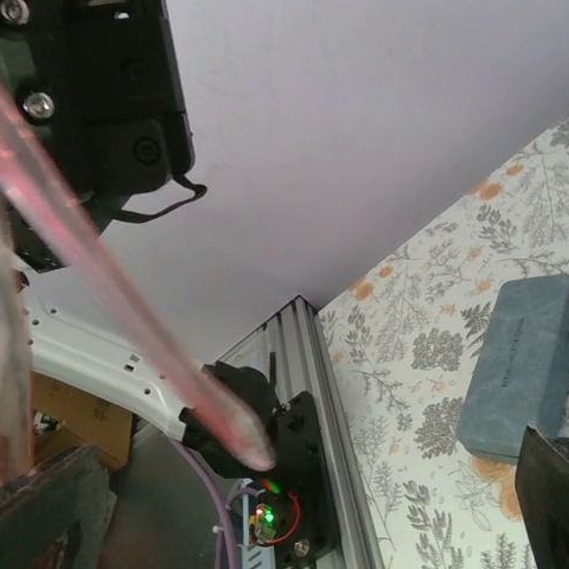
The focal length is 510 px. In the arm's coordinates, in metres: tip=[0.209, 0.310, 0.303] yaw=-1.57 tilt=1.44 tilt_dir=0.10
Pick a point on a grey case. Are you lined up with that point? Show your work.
Grey case: at (517, 394)
Where the gripper would land, going straight down: below the image
Error right in the image ≈ -0.009 m
Error up in the image ≈ 0.214 m
Image right, in the arm's axes = (cos(yaw), sin(yaw)) = (cos(-1.57), sin(-1.57)) = (0.001, -1.000)
Image up, in the arm's axes = (-sin(yaw), cos(yaw)) = (1.000, 0.001)
Move = error right × image right + error up × image up = -0.009 × (0.001, -1.000) + 0.214 × (1.000, 0.001) = (0.214, 0.009) m
Goal = tip + move = (0.209, 0.310) + (0.214, 0.009) = (0.423, 0.319) m
Length of the move = √(0.214² + 0.009²) = 0.214 m
Lined up (within 0.02 m)? 0.214 ≥ 0.02, so no
